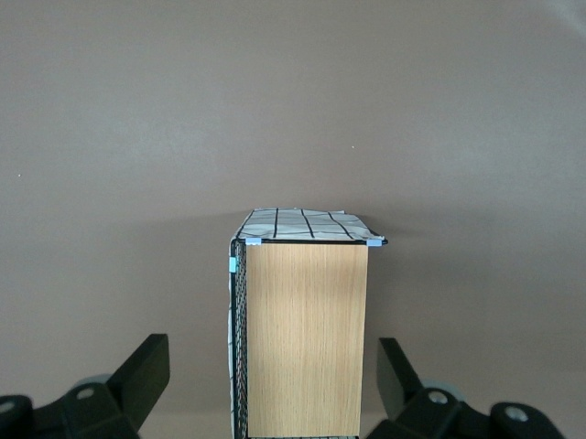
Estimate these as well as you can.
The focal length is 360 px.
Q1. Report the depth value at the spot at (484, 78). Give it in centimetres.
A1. 52

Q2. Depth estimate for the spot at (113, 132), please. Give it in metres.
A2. 0.52

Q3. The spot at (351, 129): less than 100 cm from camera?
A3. Yes

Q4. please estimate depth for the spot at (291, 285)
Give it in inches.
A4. 14

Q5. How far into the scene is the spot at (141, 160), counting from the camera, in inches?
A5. 21

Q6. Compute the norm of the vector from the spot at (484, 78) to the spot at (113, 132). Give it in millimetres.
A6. 555

